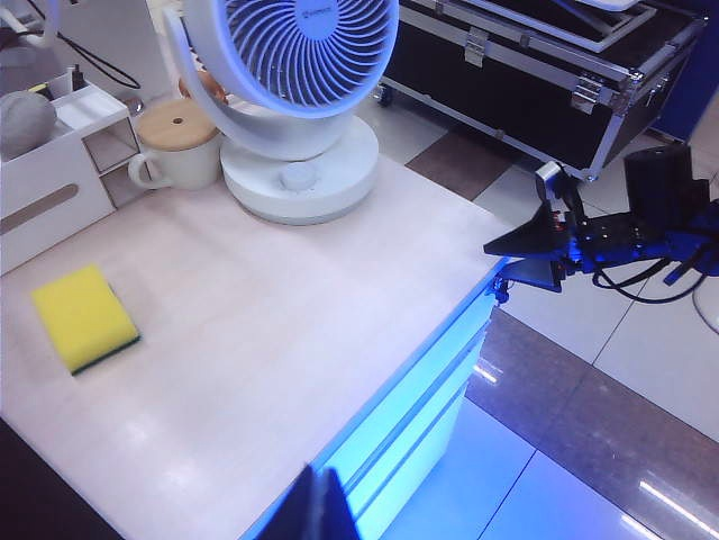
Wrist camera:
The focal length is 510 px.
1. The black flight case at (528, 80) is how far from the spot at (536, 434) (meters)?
1.12
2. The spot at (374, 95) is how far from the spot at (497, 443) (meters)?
1.55
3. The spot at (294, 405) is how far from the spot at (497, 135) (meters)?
1.63
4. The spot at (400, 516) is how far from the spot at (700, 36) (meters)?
1.81
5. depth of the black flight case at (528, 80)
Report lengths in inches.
67
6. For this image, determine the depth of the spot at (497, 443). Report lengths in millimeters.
1268
